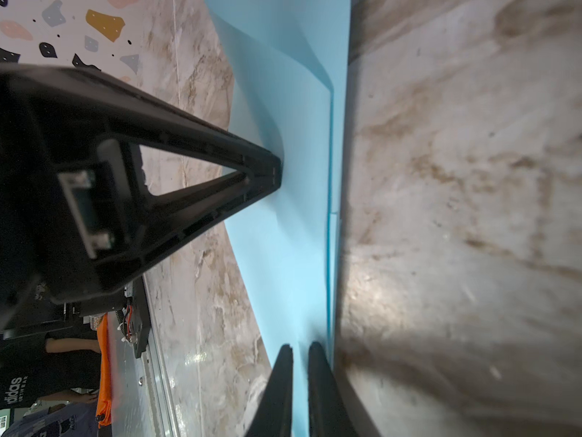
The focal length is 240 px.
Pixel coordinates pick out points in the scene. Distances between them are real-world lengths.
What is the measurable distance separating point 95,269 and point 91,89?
0.174ft

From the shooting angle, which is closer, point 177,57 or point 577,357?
point 577,357

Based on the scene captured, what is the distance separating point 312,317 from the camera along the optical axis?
0.099m

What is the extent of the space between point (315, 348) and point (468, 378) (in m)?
0.046

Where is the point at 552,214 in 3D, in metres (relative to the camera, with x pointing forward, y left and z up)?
(0.048, -0.054, 0.001)

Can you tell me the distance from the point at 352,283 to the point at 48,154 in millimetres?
95

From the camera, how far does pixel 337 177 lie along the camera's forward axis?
0.089 m

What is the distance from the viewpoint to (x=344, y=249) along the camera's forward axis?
0.088 metres

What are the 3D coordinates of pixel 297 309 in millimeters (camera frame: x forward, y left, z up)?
(107, -3, -37)

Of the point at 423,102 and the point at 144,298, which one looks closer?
the point at 423,102

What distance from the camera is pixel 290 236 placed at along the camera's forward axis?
11.2 centimetres

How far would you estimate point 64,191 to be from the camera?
7.2cm

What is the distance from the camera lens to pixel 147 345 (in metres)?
0.333

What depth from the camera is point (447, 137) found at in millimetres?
63

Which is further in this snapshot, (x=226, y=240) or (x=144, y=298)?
(x=144, y=298)

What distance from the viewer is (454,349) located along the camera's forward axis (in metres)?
0.061

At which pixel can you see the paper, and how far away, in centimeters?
[297,246], 10.8 centimeters

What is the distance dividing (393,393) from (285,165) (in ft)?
0.292
